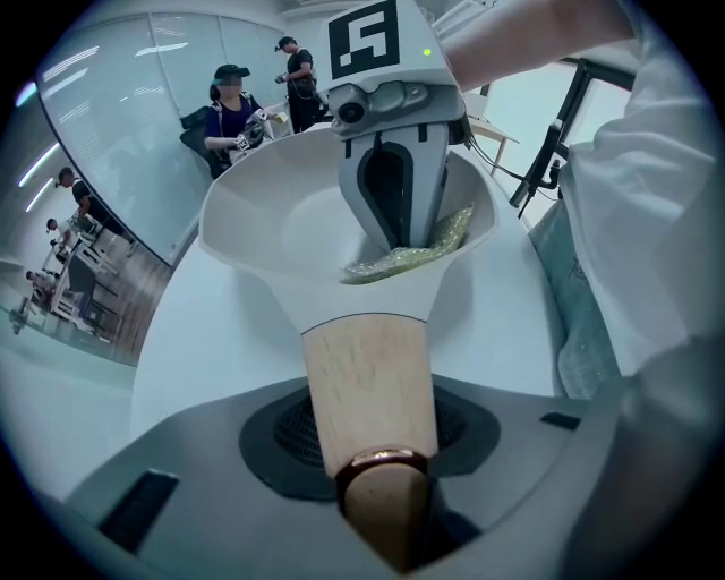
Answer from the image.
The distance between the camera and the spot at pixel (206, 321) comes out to 16.2 centimetres.
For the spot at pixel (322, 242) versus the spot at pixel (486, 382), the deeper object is the spot at pixel (322, 242).
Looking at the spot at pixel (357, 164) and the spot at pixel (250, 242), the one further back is the spot at pixel (250, 242).
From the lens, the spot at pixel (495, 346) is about 15.3 centimetres away.
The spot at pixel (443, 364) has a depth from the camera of 14.7 centimetres.
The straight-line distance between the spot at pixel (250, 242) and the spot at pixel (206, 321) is 11.1 centimetres.
